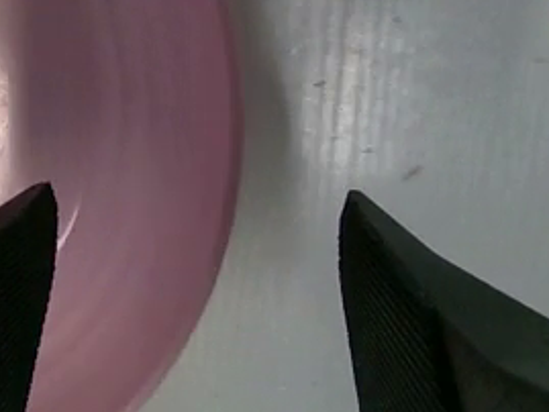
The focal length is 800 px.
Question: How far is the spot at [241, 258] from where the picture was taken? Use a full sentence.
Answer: Along the camera's viewing axis, the spot at [241, 258] is 19.3 cm out.

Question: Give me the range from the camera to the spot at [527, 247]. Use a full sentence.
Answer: In this image, the depth of the spot at [527, 247] is roughly 20.1 cm.

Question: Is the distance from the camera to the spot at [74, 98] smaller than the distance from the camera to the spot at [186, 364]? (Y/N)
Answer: Y

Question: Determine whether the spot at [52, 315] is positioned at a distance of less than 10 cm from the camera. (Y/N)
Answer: N

